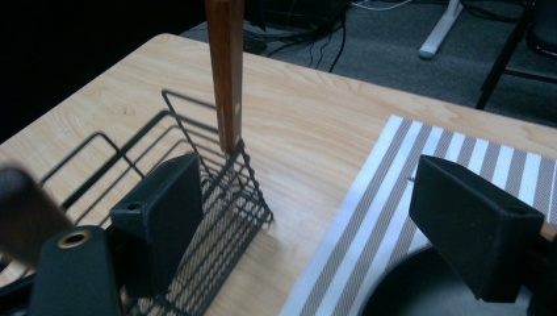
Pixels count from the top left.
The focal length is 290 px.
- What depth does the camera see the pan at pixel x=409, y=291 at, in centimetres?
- 21.8 cm
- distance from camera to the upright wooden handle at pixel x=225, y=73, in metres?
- 0.129 m
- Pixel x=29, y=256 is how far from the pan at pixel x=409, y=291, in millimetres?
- 235 mm
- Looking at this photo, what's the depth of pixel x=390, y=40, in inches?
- 57.8 in
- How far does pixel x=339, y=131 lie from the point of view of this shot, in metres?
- 0.350 m
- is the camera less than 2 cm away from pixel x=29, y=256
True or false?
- False
